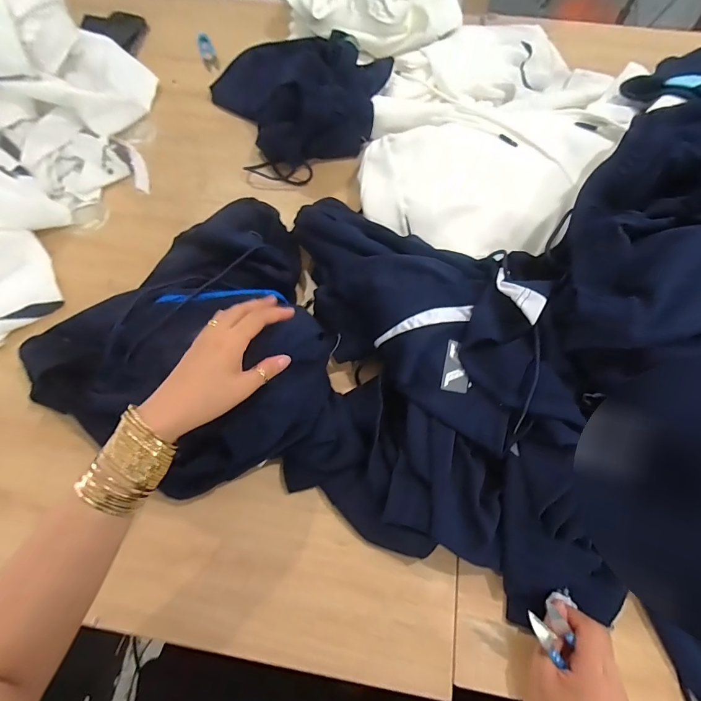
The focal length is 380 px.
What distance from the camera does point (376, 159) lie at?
0.555m

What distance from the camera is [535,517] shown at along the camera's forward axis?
1.157ft

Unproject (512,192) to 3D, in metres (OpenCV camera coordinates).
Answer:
(0.207, -0.202, 0.492)

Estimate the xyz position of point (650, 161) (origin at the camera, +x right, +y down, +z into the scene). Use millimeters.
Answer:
(303, -191, 388)

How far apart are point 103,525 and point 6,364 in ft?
1.040

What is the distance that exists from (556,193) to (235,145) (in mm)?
515

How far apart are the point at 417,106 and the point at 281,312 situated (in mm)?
509

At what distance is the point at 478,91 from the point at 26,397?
845mm

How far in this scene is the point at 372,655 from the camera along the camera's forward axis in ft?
1.179

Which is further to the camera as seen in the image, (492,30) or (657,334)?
(492,30)

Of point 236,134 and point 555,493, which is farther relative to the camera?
point 236,134

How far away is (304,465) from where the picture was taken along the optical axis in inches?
16.48

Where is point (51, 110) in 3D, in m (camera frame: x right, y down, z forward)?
(-0.487, -0.390, 0.626)

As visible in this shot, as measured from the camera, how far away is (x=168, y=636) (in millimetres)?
374

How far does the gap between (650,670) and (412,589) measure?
0.739ft

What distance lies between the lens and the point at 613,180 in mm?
406

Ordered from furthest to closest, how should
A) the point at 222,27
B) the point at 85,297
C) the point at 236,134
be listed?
1. the point at 222,27
2. the point at 236,134
3. the point at 85,297

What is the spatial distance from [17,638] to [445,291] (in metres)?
0.451

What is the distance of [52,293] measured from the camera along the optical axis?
20.76 inches

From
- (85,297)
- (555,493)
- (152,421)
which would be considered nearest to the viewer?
(152,421)

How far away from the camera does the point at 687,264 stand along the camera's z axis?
0.323 m

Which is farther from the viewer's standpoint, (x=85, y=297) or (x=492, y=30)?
(x=492, y=30)

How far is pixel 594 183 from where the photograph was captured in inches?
16.40
